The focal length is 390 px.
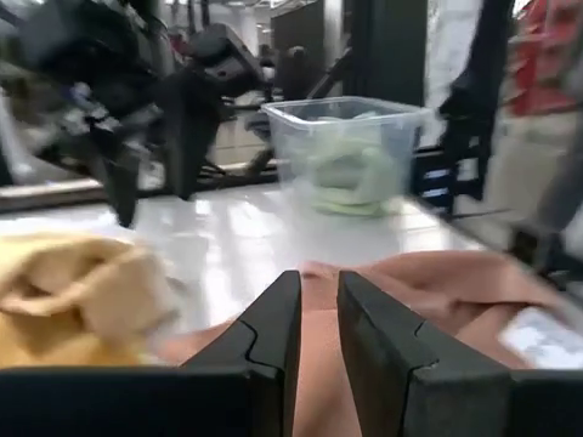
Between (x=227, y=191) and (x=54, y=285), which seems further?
(x=227, y=191)

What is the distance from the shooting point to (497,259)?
33.8 cm

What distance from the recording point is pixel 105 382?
0.109 ft

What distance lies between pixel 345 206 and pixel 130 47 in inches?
14.85

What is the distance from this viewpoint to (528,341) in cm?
29.8

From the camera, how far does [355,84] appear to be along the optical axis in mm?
763

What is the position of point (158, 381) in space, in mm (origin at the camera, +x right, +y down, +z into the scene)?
(-11, 14, 34)

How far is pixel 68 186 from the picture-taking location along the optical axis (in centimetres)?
77.7

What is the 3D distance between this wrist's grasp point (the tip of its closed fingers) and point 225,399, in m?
0.077

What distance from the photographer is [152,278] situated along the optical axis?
1.309ft

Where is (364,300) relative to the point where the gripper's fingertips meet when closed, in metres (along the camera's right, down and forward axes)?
(0.007, -0.002, -0.025)

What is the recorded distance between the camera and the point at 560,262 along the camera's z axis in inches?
15.89

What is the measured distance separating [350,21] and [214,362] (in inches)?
30.16

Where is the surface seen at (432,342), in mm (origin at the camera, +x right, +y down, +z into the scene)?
(24, 21, 65)

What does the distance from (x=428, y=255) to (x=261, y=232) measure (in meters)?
0.273

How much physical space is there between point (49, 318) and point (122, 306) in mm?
64

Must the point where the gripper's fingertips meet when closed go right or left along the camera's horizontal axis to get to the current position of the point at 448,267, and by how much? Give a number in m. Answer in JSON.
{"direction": "right", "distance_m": 0.129}

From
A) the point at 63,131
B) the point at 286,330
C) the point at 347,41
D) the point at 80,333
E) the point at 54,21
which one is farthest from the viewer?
the point at 347,41

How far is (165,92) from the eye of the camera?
0.859ft

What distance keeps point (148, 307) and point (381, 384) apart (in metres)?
0.356

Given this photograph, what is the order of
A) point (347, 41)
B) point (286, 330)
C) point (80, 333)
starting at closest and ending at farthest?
point (286, 330) < point (80, 333) < point (347, 41)

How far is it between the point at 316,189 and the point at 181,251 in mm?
204

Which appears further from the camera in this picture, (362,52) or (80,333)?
(362,52)

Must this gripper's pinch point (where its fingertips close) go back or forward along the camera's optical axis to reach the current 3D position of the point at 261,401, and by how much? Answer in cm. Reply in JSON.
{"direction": "back", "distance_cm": 7.4}

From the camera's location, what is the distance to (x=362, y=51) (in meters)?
0.732

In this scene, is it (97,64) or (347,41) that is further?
(347,41)

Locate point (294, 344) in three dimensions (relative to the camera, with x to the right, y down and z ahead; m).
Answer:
(0.001, 0.024, 0.074)
